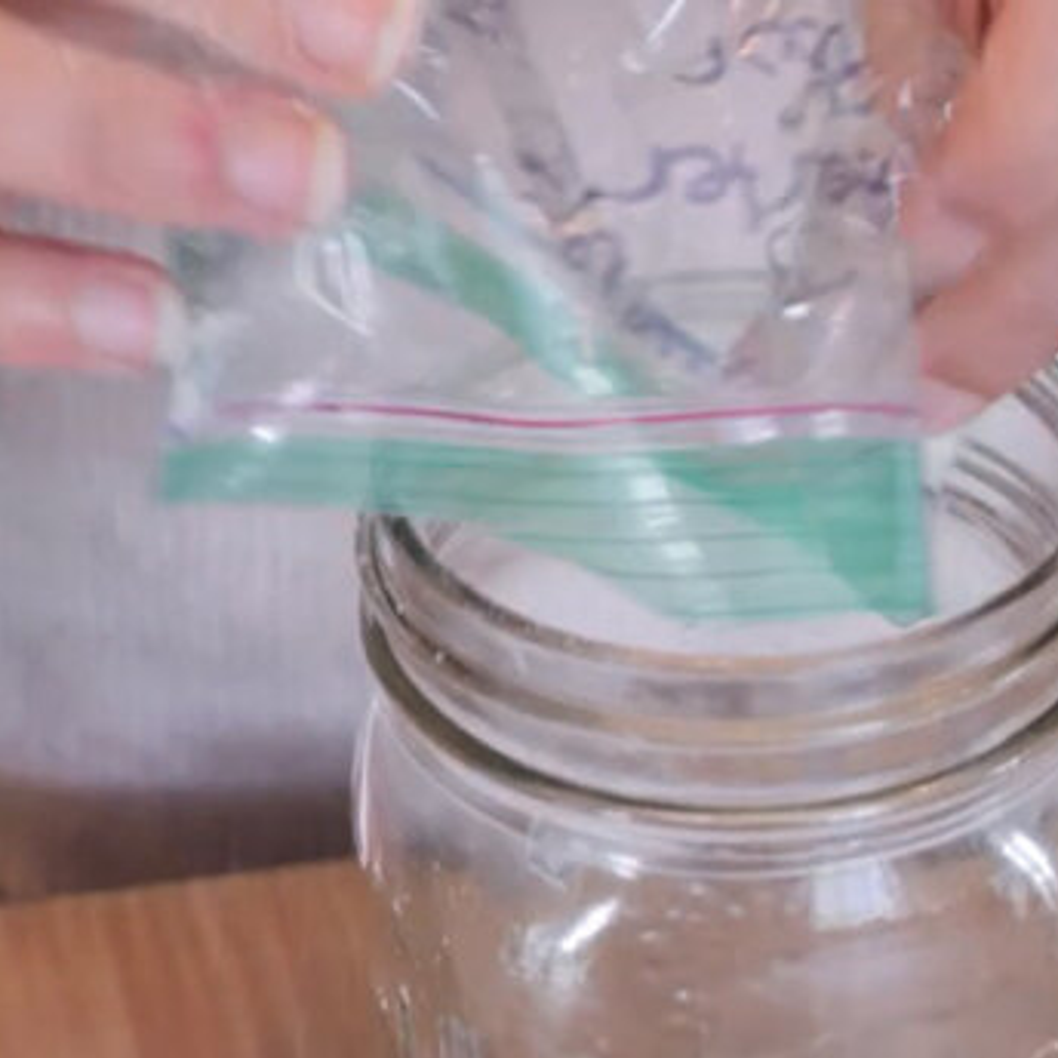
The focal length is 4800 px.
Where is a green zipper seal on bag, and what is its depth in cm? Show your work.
Location: (604, 493)
Endpoints: (176, 450), (924, 561)
Span in the image = sqrt((924 - 176)**2 + (561 - 450)**2) = 756 px
Real span ~ 8.6 cm
Distance = focal length * real span / span in the image = 4800 * 8.6 / 756 = 54.6 cm
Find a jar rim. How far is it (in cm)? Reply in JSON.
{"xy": [773, 693], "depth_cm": 54.7}
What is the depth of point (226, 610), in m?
0.780
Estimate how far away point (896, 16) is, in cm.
56.9
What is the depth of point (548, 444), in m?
0.536
